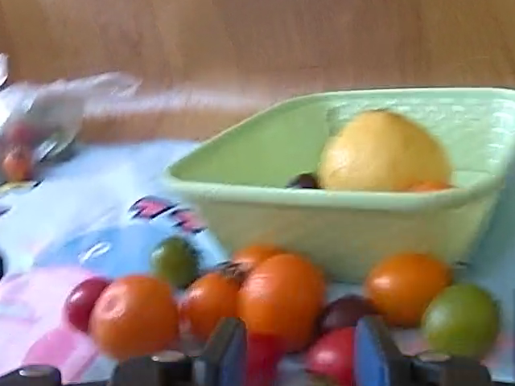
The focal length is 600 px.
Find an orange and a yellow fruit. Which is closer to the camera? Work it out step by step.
Orange: pixel (135, 314), depth ≈ 23.3 cm
Yellow fruit: pixel (381, 150), depth ≈ 28.7 cm
Depths: 23.3 < 28.7
Closer to the camera: orange
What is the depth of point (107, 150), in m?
0.559
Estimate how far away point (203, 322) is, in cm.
24.4
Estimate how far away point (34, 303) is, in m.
0.311
